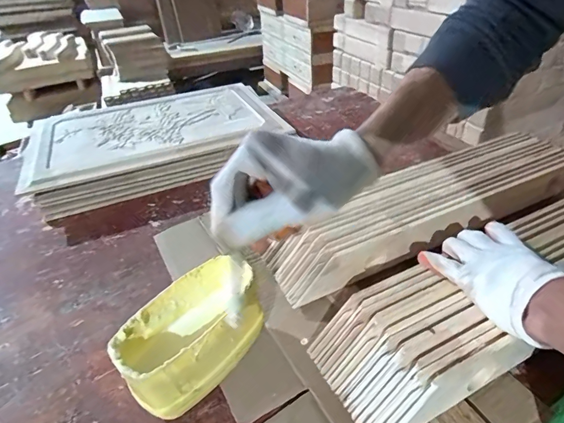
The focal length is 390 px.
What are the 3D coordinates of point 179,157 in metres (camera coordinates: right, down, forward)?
(-0.184, -0.098, 0.709)

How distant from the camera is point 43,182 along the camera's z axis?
0.633 metres

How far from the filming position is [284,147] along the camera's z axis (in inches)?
11.11

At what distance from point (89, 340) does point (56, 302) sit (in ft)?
0.319

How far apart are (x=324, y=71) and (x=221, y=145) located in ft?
5.824

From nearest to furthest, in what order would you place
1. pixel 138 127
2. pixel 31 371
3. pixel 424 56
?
1. pixel 424 56
2. pixel 31 371
3. pixel 138 127

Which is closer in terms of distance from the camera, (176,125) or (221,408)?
(221,408)

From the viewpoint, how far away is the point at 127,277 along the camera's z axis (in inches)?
21.55

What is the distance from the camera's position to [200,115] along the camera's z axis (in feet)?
2.765

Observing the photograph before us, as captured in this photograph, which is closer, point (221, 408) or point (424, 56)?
point (424, 56)

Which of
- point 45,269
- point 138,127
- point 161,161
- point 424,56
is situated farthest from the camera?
point 138,127

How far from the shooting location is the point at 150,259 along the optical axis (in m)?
0.574

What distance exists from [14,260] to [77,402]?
29.3 centimetres

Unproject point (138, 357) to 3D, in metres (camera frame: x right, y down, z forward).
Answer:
(-0.140, 0.143, 0.385)

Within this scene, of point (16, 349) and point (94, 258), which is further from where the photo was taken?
point (94, 258)

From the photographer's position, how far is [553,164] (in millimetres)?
595

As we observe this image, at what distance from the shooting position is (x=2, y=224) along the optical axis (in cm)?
66.8

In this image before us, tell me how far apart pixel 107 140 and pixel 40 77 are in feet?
6.595

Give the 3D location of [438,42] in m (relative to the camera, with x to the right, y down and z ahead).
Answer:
(0.134, -0.144, 0.324)

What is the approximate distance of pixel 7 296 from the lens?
52.5cm

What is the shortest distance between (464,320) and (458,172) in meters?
0.300

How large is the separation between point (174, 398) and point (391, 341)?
20.3 centimetres

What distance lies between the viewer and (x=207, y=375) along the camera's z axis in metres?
0.369
